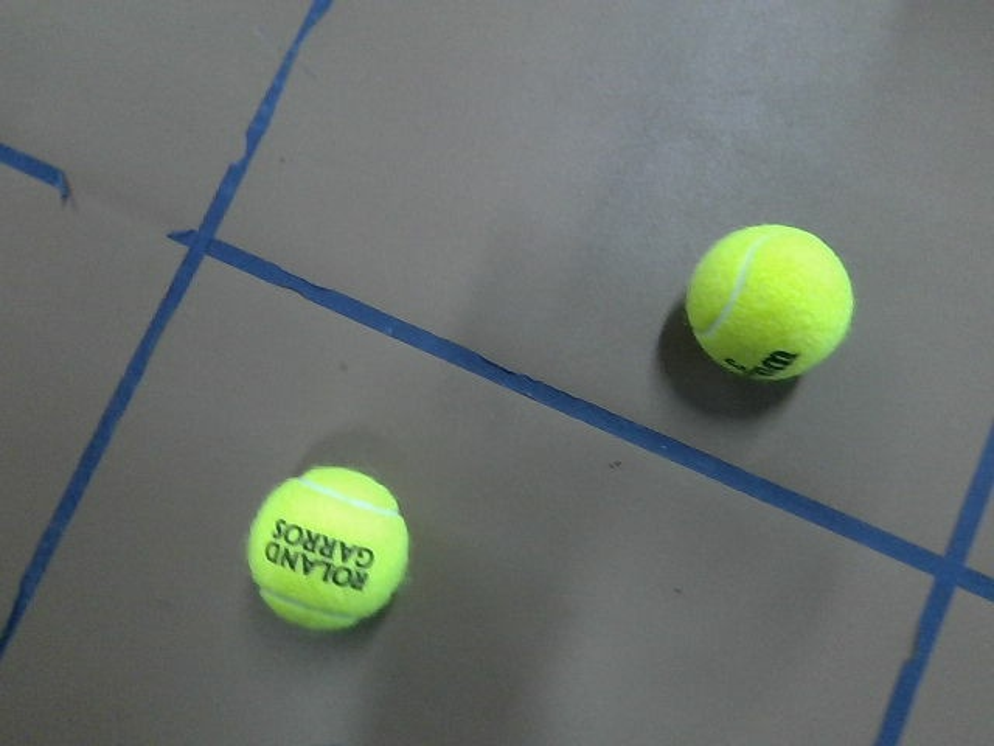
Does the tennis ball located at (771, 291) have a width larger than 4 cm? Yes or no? yes
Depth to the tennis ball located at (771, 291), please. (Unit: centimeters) 29.1 cm
